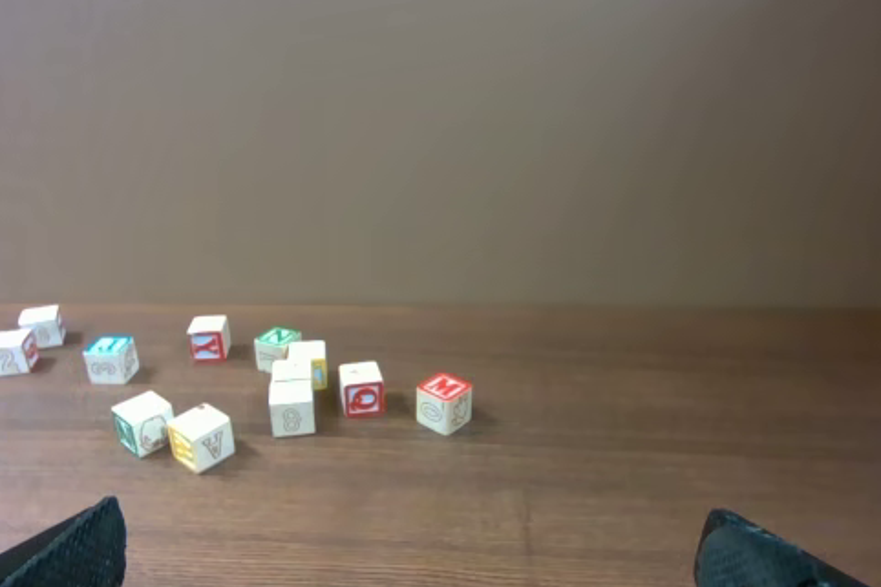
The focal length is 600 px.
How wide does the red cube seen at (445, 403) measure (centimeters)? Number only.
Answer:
4.1
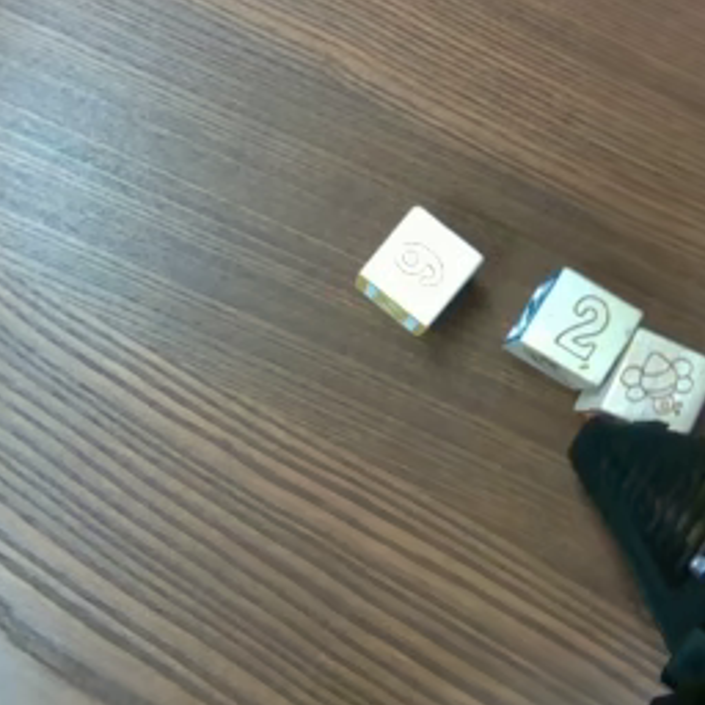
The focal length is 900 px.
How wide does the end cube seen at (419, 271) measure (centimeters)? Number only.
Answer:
2.9
